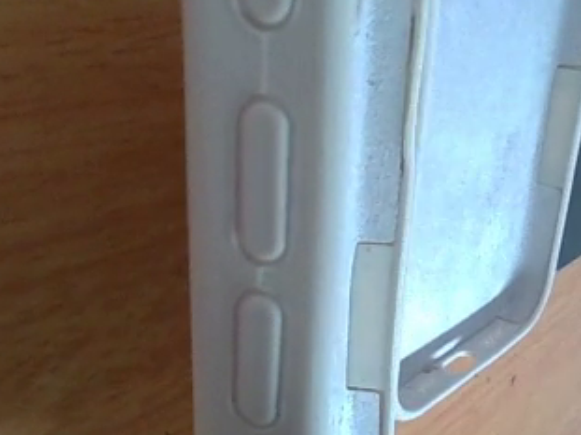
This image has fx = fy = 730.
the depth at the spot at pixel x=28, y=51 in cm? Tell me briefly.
Around 8.4 cm.
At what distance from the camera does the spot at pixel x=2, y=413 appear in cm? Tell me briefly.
Approximately 9.4 cm.
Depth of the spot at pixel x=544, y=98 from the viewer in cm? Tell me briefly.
Looks like 18.1 cm.
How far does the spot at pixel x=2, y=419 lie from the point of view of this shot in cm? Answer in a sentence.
The depth is 9.4 cm.
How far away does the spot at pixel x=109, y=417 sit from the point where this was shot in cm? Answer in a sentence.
It's about 10.8 cm away.
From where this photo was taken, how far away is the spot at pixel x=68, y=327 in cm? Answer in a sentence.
The camera is 9.8 cm from the spot at pixel x=68, y=327.
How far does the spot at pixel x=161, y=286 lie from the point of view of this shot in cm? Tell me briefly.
11.0 cm.
